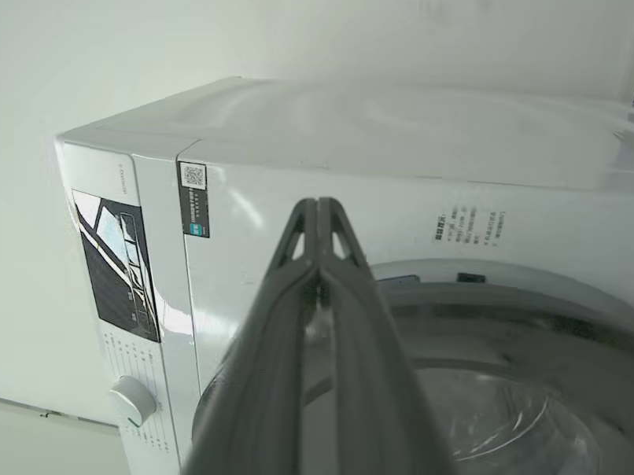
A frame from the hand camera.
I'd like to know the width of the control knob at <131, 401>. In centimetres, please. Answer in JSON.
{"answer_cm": 5.2}
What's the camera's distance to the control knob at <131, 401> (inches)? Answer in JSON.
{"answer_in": 16.7}
